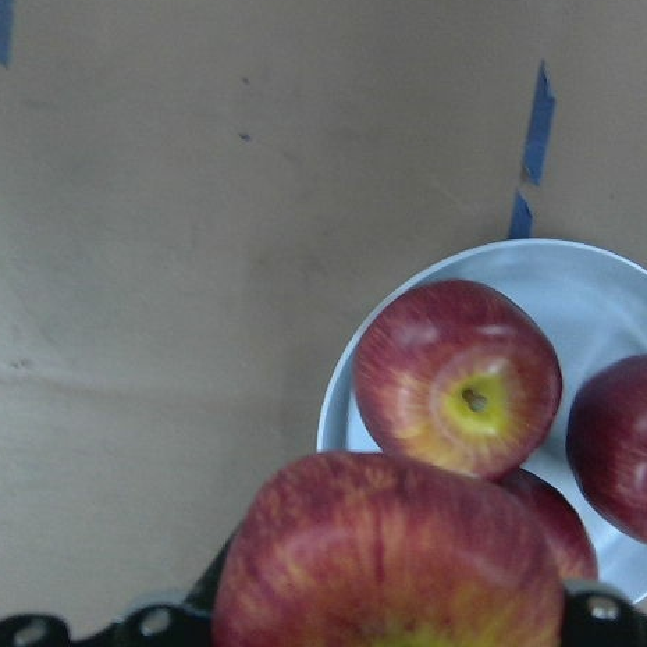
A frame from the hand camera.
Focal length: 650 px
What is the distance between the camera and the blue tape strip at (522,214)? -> around 28.4cm
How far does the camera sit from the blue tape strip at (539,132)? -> around 28.0cm
